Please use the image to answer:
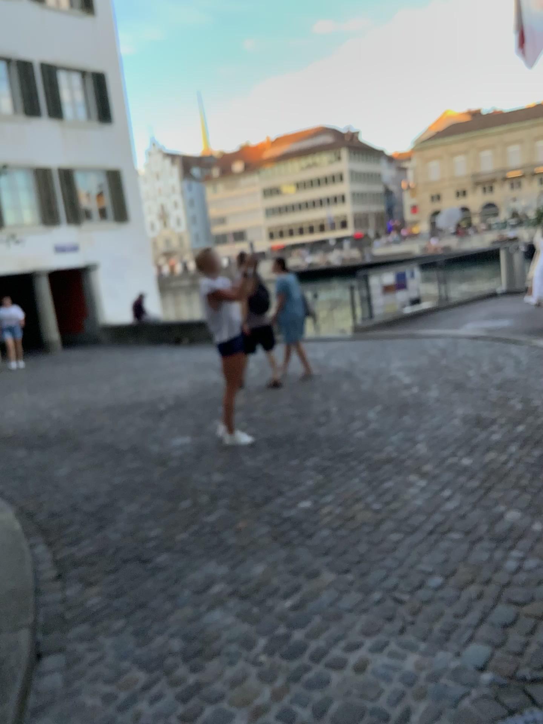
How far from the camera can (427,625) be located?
2398 mm

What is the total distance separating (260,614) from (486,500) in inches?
63.8

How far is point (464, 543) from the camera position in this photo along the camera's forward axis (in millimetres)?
3062

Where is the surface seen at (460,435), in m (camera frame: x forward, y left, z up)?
(4.81, -1.50, -0.64)

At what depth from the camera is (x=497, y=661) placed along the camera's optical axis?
214 cm

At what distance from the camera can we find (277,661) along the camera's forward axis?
7.47ft

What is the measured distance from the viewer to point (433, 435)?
489 centimetres

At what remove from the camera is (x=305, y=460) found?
467 cm

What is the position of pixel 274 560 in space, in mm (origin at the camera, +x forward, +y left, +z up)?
(3109, -21, -1045)

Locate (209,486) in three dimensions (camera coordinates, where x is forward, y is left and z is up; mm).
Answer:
(4359, 434, -942)

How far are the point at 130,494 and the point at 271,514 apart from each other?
1.21 meters

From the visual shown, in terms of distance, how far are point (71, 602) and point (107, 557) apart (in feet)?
1.51

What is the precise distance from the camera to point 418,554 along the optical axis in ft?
9.82

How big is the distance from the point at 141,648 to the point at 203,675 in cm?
37

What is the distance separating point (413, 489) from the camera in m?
3.84

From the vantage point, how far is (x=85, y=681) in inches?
91.6
